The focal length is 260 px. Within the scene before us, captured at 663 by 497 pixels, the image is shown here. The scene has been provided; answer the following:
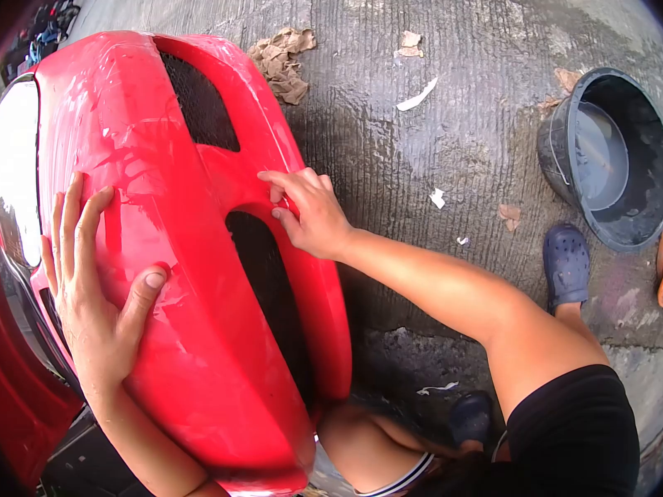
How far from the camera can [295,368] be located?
1.588ft

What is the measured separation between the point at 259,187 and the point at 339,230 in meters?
0.140

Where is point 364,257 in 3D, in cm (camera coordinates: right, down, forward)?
(4.4, 1.2, 33.7)

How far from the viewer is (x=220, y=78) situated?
0.333 m

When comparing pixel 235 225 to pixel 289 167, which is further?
pixel 289 167

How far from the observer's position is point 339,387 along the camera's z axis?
0.508 m

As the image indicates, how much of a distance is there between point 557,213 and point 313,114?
60.8 cm

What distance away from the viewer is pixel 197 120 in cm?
29.0

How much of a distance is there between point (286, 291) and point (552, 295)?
0.579m

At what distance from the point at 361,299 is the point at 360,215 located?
22.7cm

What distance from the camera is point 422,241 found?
0.557m

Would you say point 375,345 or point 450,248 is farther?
point 375,345

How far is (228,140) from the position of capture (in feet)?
1.163

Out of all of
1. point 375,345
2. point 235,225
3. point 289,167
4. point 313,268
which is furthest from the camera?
point 375,345

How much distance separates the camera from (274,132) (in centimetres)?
35.9

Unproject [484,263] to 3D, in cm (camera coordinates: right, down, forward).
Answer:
(34.6, 3.4, 50.2)

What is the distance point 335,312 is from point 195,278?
287 mm

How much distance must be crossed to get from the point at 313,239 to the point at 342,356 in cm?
27.2

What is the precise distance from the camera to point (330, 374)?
0.493 metres

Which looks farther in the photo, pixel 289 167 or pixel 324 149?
pixel 324 149

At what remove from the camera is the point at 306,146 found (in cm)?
58.8

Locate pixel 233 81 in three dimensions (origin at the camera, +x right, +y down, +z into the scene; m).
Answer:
(-0.164, -0.275, 0.334)

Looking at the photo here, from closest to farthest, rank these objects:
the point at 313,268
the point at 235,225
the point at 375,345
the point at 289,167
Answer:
the point at 235,225
the point at 289,167
the point at 313,268
the point at 375,345
